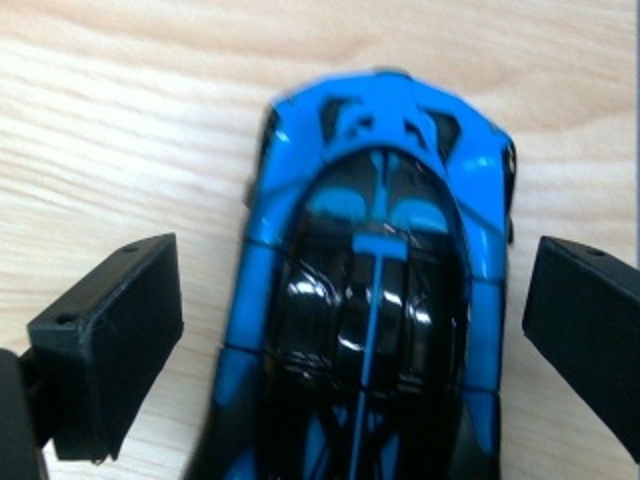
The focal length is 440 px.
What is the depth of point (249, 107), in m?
0.144
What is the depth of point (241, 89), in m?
0.146
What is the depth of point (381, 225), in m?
0.087
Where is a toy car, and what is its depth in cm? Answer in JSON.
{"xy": [355, 385], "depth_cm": 7.7}
